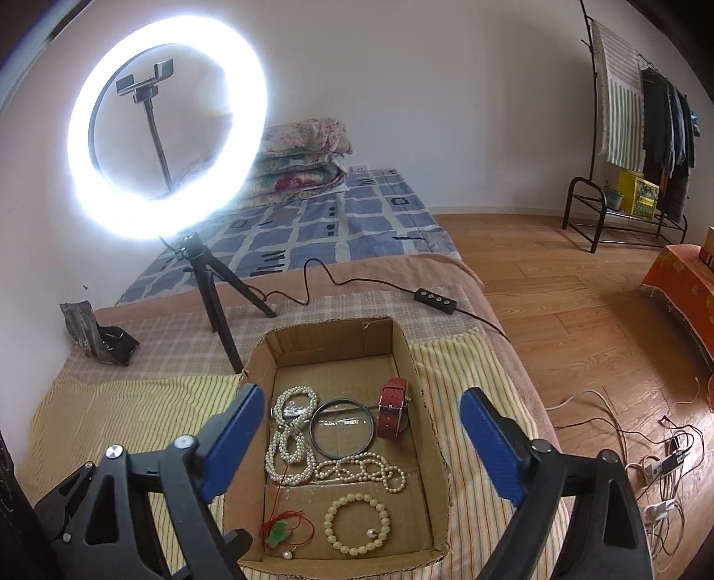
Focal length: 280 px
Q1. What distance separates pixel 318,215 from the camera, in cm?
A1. 84.6

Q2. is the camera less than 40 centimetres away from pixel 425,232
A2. no

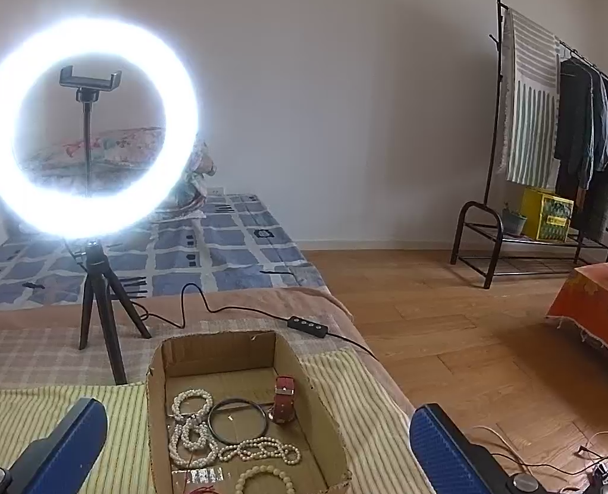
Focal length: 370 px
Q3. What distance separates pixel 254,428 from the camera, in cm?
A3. 38.2

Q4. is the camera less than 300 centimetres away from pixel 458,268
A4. yes

